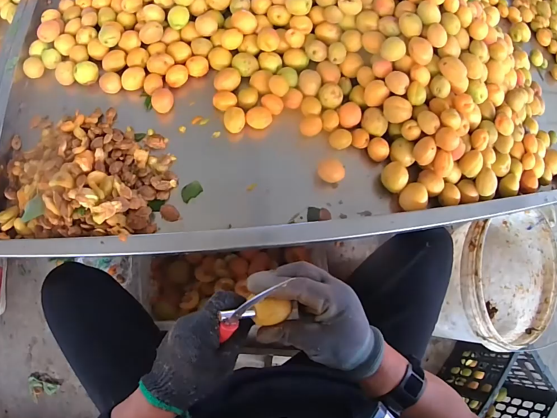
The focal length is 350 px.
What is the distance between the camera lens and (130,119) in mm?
529

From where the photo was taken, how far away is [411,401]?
30.4 cm

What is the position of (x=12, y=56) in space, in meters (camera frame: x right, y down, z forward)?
(-0.480, -0.292, 0.457)

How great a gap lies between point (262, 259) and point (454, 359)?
74.0 centimetres

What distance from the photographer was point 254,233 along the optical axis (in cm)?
45.9

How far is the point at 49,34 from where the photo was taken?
48.5 cm

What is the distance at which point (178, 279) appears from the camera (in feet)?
2.15

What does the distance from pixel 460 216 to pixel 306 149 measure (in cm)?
28.5

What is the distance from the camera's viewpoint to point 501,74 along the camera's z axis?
1.753 feet

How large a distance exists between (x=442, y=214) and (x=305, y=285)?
1.056ft

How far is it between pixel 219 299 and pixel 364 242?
2.366 feet

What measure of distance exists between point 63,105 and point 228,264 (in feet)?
1.41

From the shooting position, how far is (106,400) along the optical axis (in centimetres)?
37.7

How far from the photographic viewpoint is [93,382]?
38.4cm

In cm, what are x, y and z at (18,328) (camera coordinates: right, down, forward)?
(-69.2, 35.1, 71.3)

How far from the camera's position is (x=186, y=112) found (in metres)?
0.55

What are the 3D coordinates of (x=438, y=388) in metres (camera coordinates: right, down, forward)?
(0.191, 0.193, 0.318)
